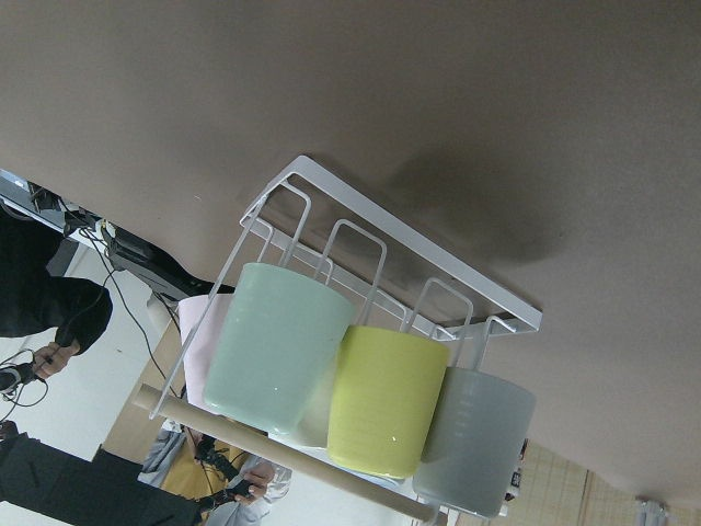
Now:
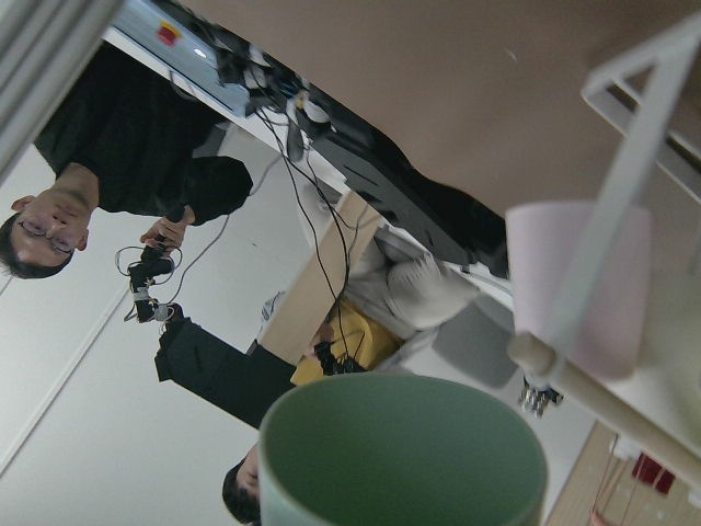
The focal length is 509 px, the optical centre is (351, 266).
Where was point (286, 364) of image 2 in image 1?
[131, 463]
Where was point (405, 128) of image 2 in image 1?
[169, 243]
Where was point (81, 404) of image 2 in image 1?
out of view
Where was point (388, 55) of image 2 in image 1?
[129, 194]
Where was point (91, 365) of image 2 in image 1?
out of view
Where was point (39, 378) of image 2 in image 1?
out of view
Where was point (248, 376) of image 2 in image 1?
[90, 484]
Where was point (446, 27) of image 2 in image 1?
[151, 180]
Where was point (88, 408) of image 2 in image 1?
out of view
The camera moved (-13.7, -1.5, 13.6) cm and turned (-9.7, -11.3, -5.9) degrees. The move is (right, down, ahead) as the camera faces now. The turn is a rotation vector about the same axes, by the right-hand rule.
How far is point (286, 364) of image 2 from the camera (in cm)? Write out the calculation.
In image 1: (131, 463)
Lens distortion: small
With the camera's turn undone = (131, 463) rotated by (9.7, 11.3, 5.9) degrees = (236, 344)
Shift in x = 236 − 286 = -50 px
Pixels from centre = 236 − 351 = -115 px
Depth = (focal length × move right − pixels from centre × move ahead) / shift = (509 × (-13.7) − (-115) × 13.6) / (-50) = (-6973.3 − (-1564)) / (-50) = -5409.3 / (-50) = 108.2 cm
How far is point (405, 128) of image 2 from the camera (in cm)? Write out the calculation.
In image 1: (169, 243)
Lens distortion: small
With the camera's turn undone = (169, 243) rotated by (9.7, 11.3, 5.9) degrees = (281, 145)
Shift in x = 281 − 405 = -124 px
Pixels from centre = 281 − 351 = -70 px
Depth = (focal length × move right − pixels from centre × move ahead) / shift = (509 × (-13.7) − (-70) × 13.6) / (-124) = (-6973.3 − (-952)) / (-124) = -6021.3 / (-124) = 48.6 cm
